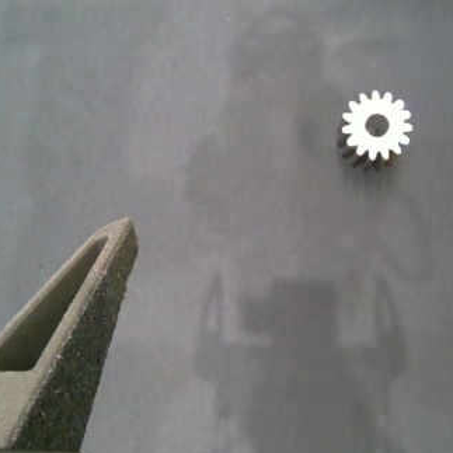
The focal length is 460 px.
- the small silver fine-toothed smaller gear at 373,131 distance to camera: 11.1 inches
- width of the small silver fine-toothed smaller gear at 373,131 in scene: 1.5 inches
